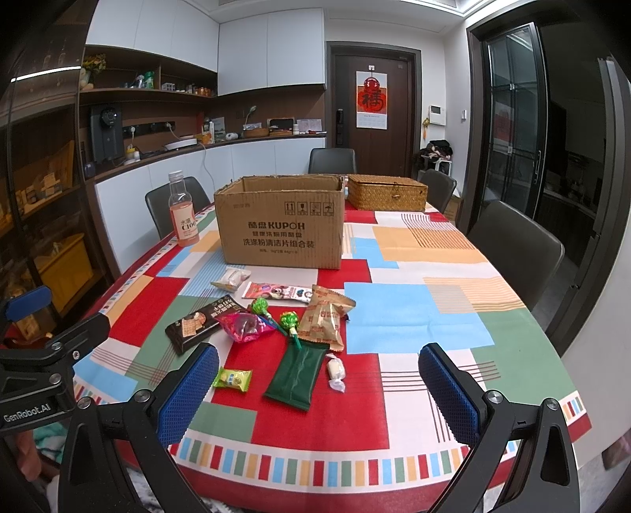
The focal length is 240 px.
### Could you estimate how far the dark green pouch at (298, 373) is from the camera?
~25.3 cm

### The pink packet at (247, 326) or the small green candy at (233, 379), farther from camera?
The pink packet

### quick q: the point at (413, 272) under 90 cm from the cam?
Yep

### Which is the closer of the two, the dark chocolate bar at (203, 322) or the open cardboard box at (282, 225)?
The dark chocolate bar

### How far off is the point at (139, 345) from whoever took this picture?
~28.0 cm

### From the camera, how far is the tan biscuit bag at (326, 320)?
~29.8 cm

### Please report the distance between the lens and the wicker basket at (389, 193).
~73.0 cm

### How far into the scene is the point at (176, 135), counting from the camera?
~163.6 cm

